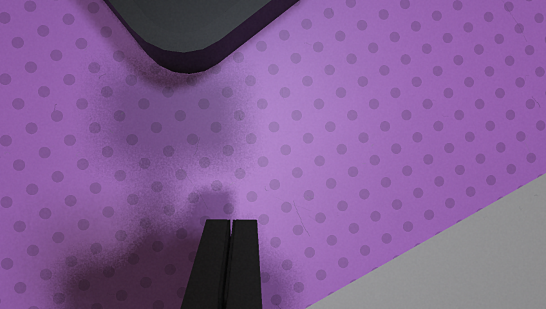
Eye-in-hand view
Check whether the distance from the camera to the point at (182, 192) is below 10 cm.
No

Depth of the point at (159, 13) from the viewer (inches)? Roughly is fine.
Around 9 in

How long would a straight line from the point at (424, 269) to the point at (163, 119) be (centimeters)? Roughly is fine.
Around 15 cm

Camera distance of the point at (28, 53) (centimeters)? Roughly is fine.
Around 22 cm

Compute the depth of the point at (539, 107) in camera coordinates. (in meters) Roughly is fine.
Around 0.25 m

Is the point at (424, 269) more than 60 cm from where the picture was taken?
No

